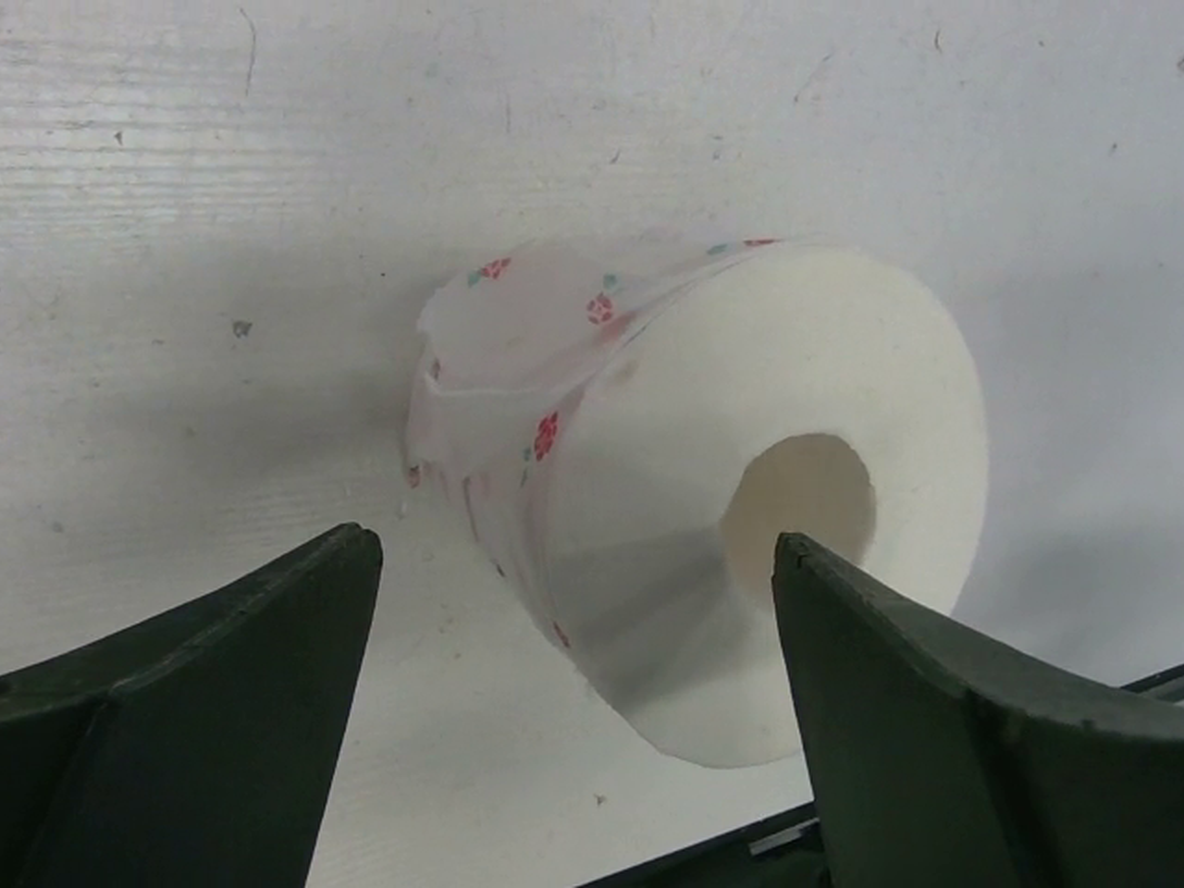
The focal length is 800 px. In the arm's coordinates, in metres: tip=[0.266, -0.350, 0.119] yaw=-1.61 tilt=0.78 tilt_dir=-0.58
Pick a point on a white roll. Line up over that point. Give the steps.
White roll: at (768, 411)
Where the gripper would land: (571, 545)
Offset right in the image ≈ 0.036 m
Offset up in the image ≈ 0.024 m
Image right, in the arm's axes = (cos(yaw), sin(yaw)) = (cos(-1.61), sin(-1.61)) = (-0.039, -0.999)
Image up, in the arm's axes = (-sin(yaw), cos(yaw)) = (0.999, -0.039)
Move = offset right * image right + offset up * image up = 0.036 * (-0.039, -0.999) + 0.024 * (0.999, -0.039) = (0.023, -0.037) m
Target = tip + move = (0.266, -0.350) + (0.023, -0.037) = (0.289, -0.387) m
Distance to move = sqrt(0.023^2 + (-0.037)^2) = 0.044 m
Lined up before the move (within 0.02 m)? 0.044 >= 0.02, so no
